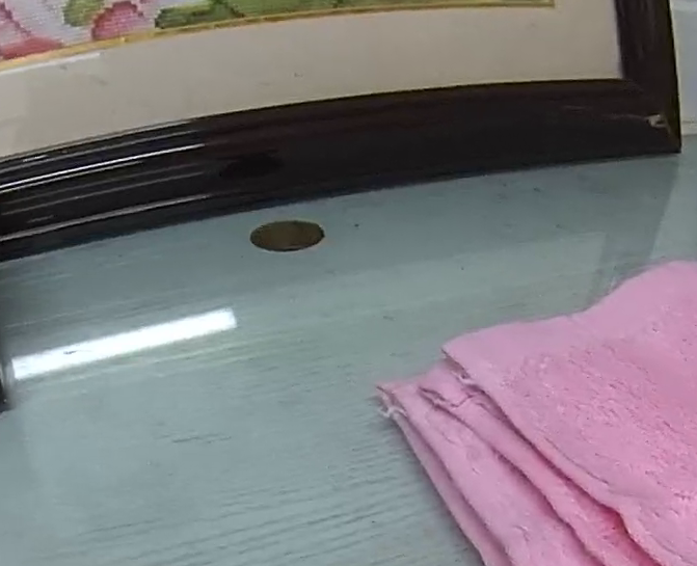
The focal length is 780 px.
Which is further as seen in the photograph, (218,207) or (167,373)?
(218,207)

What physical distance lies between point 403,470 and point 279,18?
250mm

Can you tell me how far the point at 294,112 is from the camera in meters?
0.392

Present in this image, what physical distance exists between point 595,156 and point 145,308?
291mm

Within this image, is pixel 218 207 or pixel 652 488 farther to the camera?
pixel 218 207

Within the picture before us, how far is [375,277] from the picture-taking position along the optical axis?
33.6cm

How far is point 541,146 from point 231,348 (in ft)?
0.802

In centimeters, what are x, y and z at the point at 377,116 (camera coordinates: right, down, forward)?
(1.7, -8.7, 40.3)

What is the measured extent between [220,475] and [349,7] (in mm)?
266

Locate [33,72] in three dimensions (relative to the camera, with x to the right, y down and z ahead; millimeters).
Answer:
(-147, -108, 347)

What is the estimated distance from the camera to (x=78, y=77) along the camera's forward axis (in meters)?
0.355

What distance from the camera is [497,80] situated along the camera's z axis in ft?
1.405

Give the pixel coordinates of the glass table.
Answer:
(172, 462)

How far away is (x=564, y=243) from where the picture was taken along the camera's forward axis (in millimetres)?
367

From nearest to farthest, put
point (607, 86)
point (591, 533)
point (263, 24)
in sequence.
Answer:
point (591, 533), point (263, 24), point (607, 86)

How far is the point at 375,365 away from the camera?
0.913ft

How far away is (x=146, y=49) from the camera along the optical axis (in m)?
0.364

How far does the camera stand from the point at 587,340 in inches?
9.51
